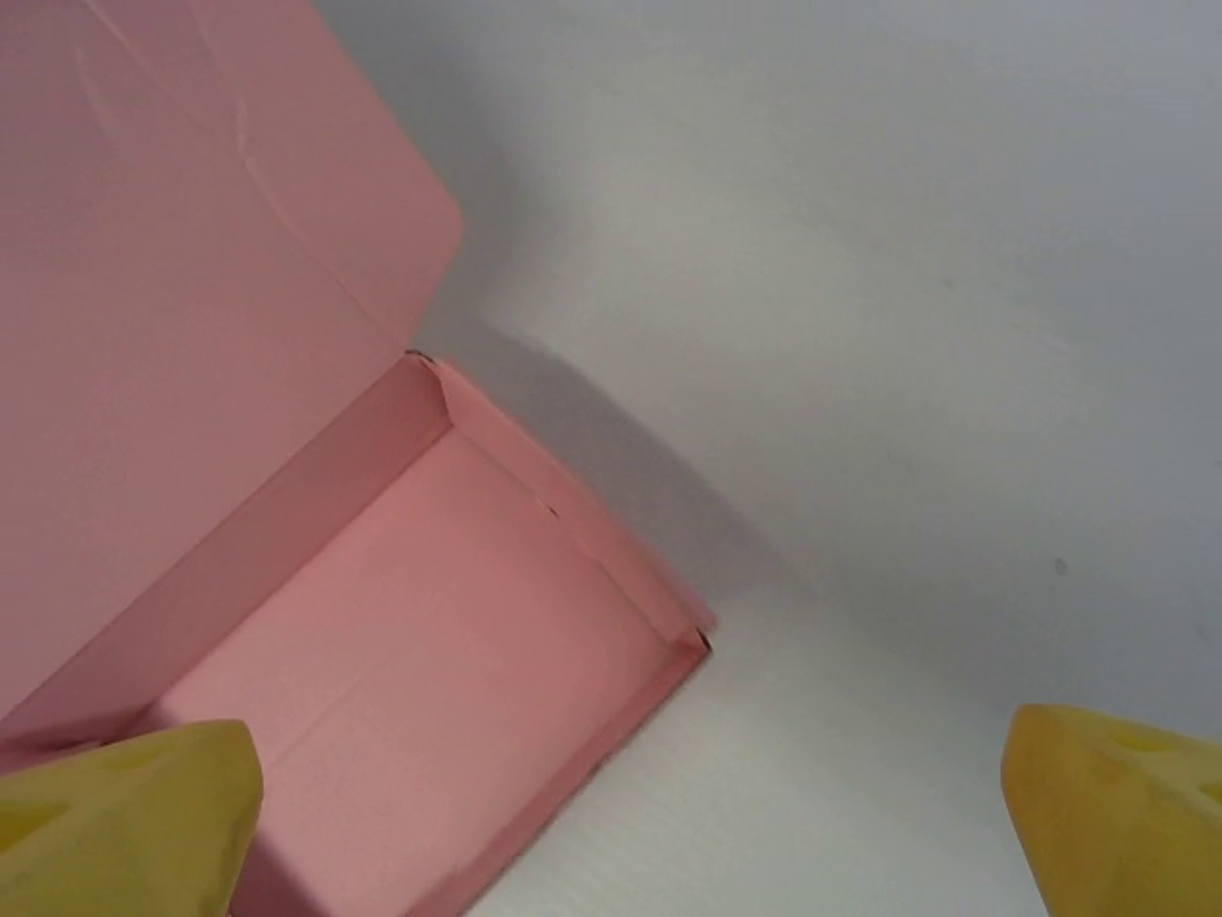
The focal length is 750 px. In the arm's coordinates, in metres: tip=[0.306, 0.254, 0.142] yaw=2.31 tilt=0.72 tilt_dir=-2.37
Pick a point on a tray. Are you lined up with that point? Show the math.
Tray: pixel (411, 698)
Going straight down, the gripper lands at: (635, 692)
Gap right in the image ≈ -0.065 m
Gap up in the image ≈ -0.002 m
Image right, in the arm's axes = (cos(yaw), sin(yaw)) = (cos(2.31), sin(2.31)) = (-0.674, 0.739)
Image up, in the arm's axes = (-sin(yaw), cos(yaw)) = (-0.739, -0.674)
Move = gap right · image right + gap up · image up = -0.065 · (-0.674, 0.739) + (-0.002) · (-0.739, -0.674) = (0.045, -0.047) m
Target = tip + move = (0.306, 0.254) + (0.045, -0.047) = (0.351, 0.207) m
Distance to move = √(0.045² + (-0.047)²) = 0.065 m
Lined up (within 0.02 m)? 0.065 ≥ 0.02, so no
